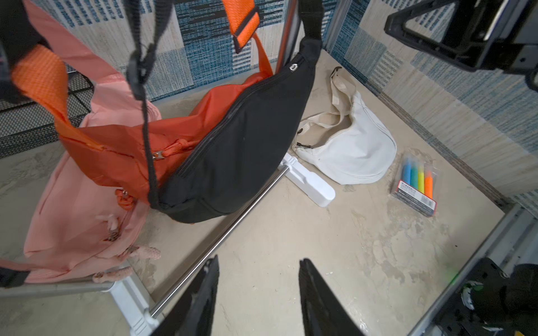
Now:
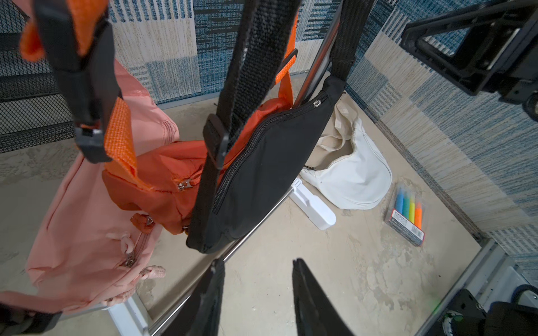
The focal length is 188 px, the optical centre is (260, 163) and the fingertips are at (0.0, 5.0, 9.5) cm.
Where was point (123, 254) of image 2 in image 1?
[108, 231]
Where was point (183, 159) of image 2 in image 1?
[155, 133]
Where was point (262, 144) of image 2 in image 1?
[242, 118]
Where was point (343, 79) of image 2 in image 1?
[318, 39]
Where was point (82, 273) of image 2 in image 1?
[65, 247]
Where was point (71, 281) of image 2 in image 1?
[53, 253]
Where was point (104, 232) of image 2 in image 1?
[94, 216]
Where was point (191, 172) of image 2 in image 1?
[164, 146]
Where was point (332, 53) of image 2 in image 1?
[300, 8]
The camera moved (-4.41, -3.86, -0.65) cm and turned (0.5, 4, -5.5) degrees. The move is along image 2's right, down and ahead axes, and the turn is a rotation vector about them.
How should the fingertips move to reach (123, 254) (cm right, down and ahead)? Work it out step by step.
Match in image 1: (108, 231)
Lens distortion: small
Corrected for the turn = (108, 231) rotated by (-0.5, -4, 5.5) degrees = (78, 221)
Parallax in x = 78 - 123 = -45 px
Pixels from centre = 78 - 260 = -182 px
Depth = (focal length * move right - pixels from centre * move ahead) / parallax = (188 * (-4.41) - (-182) * (-0.65)) / (-45) = (-829.08 - 118.3) / (-45) = -947.38 / (-45) = 21.1 cm
Right of the camera: about -15.4 cm
Down from the camera: about 9.5 cm
From the fingertips = (right, down, depth) - fingertips = (-15.4, 9.5, 21.1) - (0.0, 5.0, 9.5) = (-15.4, 4.5, 11.6) cm
Would closing now pinch that exact spot? no
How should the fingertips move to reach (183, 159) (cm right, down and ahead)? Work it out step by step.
Match in image 1: (155, 133)
Lens distortion: small
Corrected for the turn = (155, 133) rotated by (-0.5, -4, 5.5) degrees = (141, 122)
Parallax in x = 141 - 183 = -42 px
Pixels from centre = 141 - 260 = -119 px
Depth = (focal length * move right - pixels from centre * move ahead) / parallax = (188 * (-4.41) - (-119) * (-0.65)) / (-42) = (-829.08 - 77.35) / (-42) = -906.43 / (-42) = 21.6 cm
Right of the camera = (x - centre x) * depth / focal length = (183 - 260) * 21.6 / 188 = -8.8 cm
Down from the camera = (y - centre y) * depth / focal length = (159 - 163) * 21.6 / 188 = -0.5 cm
From the fingertips = (right, down, depth) - fingertips = (-8.8, -0.5, 21.6) - (0.0, 5.0, 9.5) = (-8.8, -5.5, 12.1) cm
Would closing now pinch that exact spot? no
